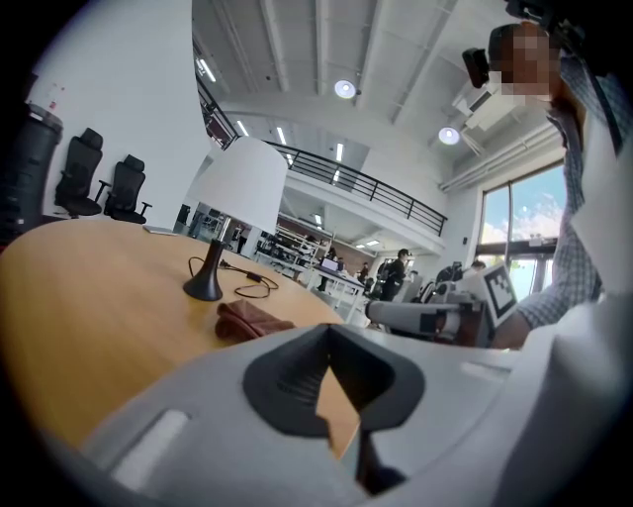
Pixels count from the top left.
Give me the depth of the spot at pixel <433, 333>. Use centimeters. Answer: 12.1 centimetres
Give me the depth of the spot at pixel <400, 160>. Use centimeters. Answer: 352.4 centimetres
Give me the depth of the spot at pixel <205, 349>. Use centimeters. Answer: 15.9 centimetres
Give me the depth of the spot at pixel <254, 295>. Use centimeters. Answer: 41.1 centimetres
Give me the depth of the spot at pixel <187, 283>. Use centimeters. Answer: 26.5 centimetres
